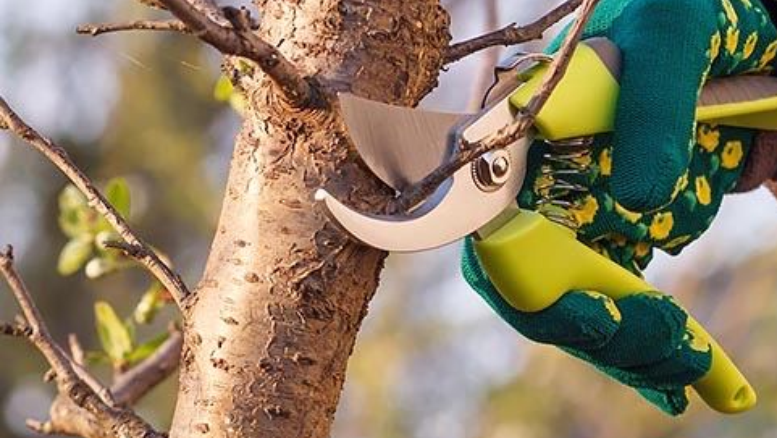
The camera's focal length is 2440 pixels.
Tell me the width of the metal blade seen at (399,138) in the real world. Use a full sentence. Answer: A grasp on the metal blade seen at (399,138) requires a jaw opening of about 3.0 centimeters.
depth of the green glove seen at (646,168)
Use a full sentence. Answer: Measured from the camera, the green glove seen at (646,168) is 93.5 centimeters away.
